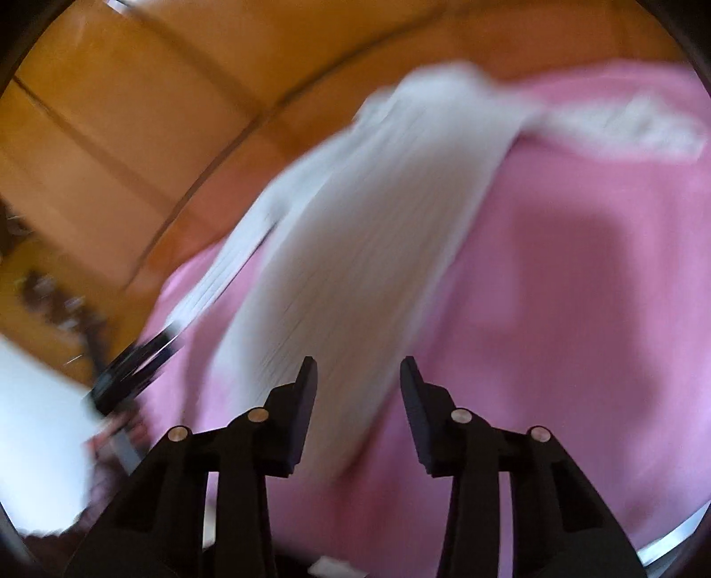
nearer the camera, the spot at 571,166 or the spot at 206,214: The spot at 571,166
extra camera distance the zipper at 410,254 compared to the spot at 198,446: Not found
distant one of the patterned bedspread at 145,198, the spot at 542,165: Not visible
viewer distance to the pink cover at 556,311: 15.1 cm
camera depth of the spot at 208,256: 71.0 cm
